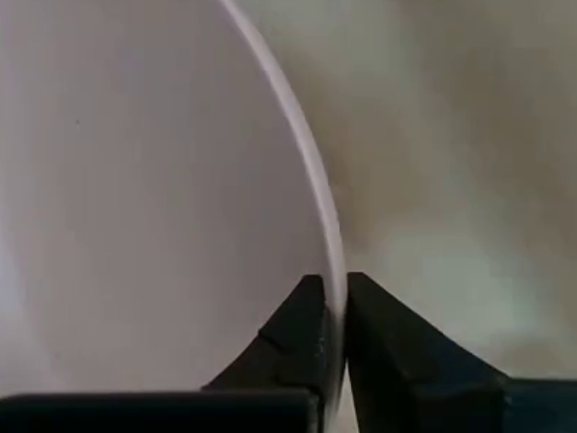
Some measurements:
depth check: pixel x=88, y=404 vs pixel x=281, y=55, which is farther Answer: pixel x=281, y=55
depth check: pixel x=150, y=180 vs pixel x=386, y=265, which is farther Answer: pixel x=386, y=265
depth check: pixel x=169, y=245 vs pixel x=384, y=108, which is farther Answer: pixel x=384, y=108
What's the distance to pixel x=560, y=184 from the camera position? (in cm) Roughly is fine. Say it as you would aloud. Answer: seventeen centimetres
